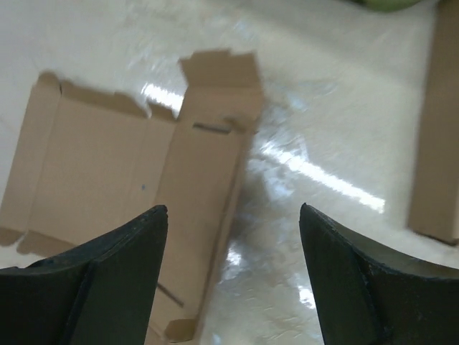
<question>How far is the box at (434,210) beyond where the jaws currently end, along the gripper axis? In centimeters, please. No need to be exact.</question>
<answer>roughly 2 cm</answer>
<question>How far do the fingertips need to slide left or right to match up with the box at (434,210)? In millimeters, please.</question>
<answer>right: 136 mm</answer>
